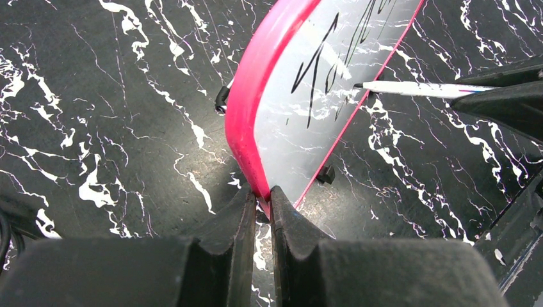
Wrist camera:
Operator: Report the distance the marker at [408, 89] lies ahead of the fingertips along the gripper's heading.
Robot: About 8.5 centimeters.
Operator: I need to line up with the marker at [408, 89]. How far sideways?
Robot: 10.6 centimeters right.
